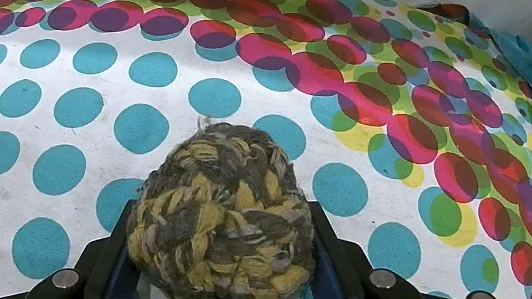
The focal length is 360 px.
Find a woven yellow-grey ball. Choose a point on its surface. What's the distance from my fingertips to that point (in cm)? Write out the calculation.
Where the fingertips would meet: pixel (225, 217), depth ≈ 12.9 cm
Woven yellow-grey ball: pixel (218, 228), depth ≈ 7.7 cm
Forward = object depth - fingertip depth = 7.7 - 12.9 = -5.2 cm
Right of the fingertips ≈ -0.2 cm
Down from the fingertips ≈ -1.2 cm
Straight-line distance = √(forward² + right² + down²) = √((-5.2)² + (-0.2)² + (-1.2)²) = 5.3 cm
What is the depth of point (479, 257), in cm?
12.0
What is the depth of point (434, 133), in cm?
16.3
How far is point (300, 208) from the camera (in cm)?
8.9
